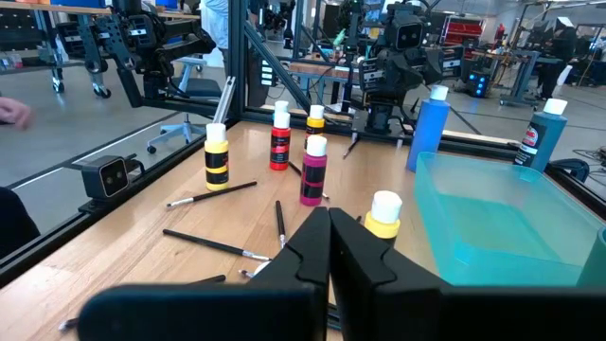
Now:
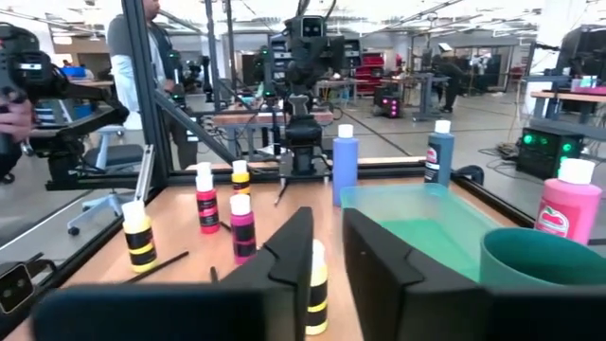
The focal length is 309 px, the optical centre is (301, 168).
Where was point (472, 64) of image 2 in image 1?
[594, 48]
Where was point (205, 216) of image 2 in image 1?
[277, 153]
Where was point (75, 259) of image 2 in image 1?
[158, 167]
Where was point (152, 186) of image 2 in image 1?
[228, 117]
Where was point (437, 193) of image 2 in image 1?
[529, 179]
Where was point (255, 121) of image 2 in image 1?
[330, 74]
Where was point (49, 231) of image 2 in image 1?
[132, 146]
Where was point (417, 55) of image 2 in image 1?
[525, 28]
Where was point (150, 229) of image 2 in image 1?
[226, 153]
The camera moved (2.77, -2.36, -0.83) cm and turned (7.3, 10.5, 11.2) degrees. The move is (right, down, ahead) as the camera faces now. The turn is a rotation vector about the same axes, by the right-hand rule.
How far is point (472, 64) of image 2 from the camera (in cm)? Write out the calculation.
Same point in image 1: (594, 48)
Lens distortion: small
Corrected for the turn = (594, 48) rotated by (-7.3, -10.5, -11.2) degrees = (473, 63)
Shift in x = 473 - 472 = 1 px, too small to triangulate
Depth: about 509.0 cm
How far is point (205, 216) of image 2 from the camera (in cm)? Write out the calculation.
Same point in image 1: (277, 153)
Lens distortion: small
Corrected for the turn = (277, 153) rotated by (-7.3, -10.5, -11.2) degrees = (220, 203)
Shift in x = 220 - 205 = 15 px
Pixels from centre = 220 - 301 = -81 px
Depth = (focal length * move right - pixels from centre * move ahead) / shift = (309 * 2.77 - (-81) * (-0.83)) / 15 = (855.93 - 67.23) / 15 = 788.7 / 15 = 52.6 cm
